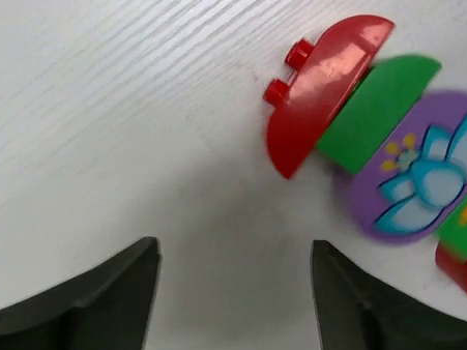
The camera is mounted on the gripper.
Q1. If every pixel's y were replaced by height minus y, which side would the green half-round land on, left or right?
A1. right

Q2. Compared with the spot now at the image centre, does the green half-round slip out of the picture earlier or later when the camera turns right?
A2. later

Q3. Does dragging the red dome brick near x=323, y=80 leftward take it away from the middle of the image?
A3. no

